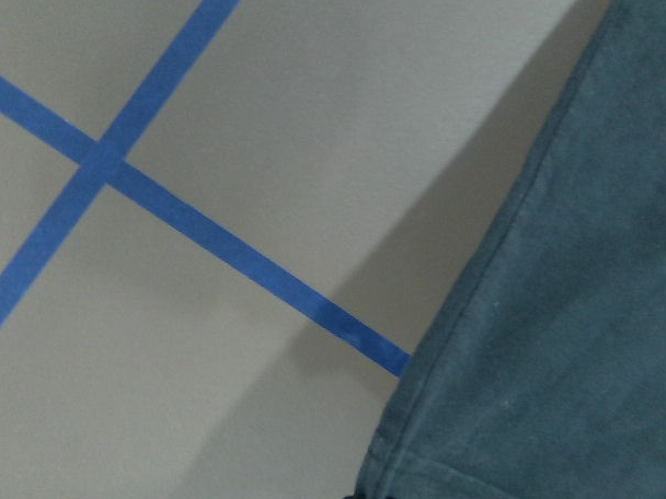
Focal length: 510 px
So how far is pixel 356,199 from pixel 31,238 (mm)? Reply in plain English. Roughly 114 mm in a straight line.
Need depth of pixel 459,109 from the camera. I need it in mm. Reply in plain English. Roughly 194 mm.
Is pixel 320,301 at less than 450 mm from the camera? yes
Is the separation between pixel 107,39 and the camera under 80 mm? no
